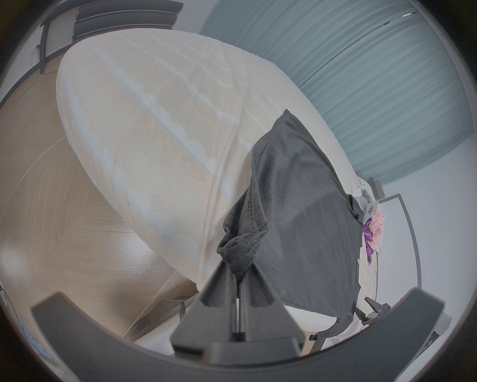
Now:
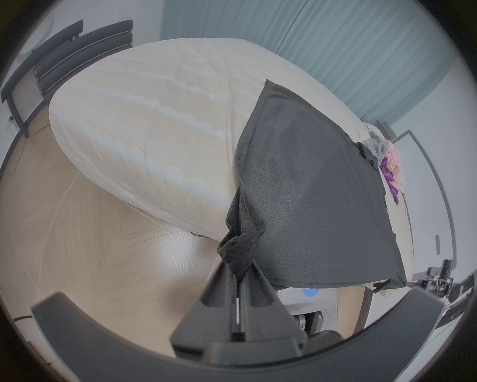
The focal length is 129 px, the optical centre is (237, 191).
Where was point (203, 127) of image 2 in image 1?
[194, 149]
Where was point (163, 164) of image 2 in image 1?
[130, 183]
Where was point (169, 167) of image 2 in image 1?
[135, 189]
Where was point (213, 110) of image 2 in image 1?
[214, 131]
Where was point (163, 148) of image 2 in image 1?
[137, 162]
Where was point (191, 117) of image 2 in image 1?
[185, 131]
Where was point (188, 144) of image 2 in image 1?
[168, 166]
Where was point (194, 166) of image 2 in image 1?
[166, 197]
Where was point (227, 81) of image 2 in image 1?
[242, 102]
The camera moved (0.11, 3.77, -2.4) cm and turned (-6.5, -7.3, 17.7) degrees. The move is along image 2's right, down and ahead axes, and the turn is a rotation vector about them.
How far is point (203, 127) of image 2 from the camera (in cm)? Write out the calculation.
Match in image 1: (194, 149)
Lens distortion: too large to triangulate
Estimated depth ~ 15.5 cm
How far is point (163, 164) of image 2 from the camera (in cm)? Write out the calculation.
Match in image 1: (130, 183)
Lens distortion: too large to triangulate
Estimated depth ~ 12.7 cm
